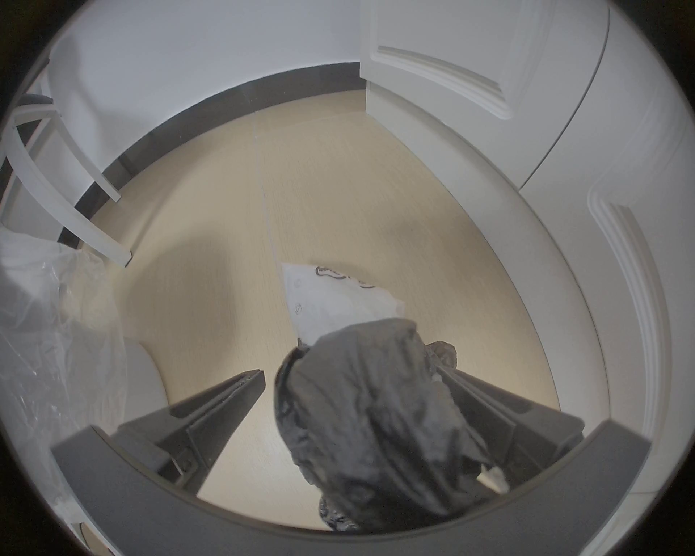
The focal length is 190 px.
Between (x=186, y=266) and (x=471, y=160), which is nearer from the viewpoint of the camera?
(x=471, y=160)

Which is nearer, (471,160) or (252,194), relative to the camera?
(471,160)

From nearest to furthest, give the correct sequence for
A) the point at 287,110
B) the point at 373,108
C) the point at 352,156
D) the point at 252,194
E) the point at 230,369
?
the point at 230,369 < the point at 252,194 < the point at 352,156 < the point at 373,108 < the point at 287,110

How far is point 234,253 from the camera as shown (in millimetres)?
215

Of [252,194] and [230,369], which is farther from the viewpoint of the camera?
[252,194]

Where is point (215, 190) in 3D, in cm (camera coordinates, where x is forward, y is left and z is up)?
(26.4, 22.9, 15.1)

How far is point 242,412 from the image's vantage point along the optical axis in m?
0.07

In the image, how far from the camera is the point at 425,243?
216 millimetres

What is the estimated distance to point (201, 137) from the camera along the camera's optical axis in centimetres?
37.2

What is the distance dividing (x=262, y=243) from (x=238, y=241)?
3.7 centimetres

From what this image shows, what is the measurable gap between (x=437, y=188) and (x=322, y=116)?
1.080 feet

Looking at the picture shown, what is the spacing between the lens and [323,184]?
0.26 metres

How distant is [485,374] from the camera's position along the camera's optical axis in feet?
0.51

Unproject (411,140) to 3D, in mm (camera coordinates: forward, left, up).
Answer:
(270, -109, 238)

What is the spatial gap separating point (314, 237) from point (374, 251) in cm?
7.4

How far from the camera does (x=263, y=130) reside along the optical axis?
1.123 feet

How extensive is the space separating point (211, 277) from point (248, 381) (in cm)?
18.5

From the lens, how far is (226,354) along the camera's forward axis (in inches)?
6.69

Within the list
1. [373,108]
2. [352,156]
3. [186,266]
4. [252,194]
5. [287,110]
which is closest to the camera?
[186,266]

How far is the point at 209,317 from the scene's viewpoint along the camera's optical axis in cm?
18.4

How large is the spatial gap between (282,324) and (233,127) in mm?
551

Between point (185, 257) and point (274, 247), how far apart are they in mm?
145

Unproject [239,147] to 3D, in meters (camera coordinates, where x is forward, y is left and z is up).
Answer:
(0.317, 0.233, 0.282)
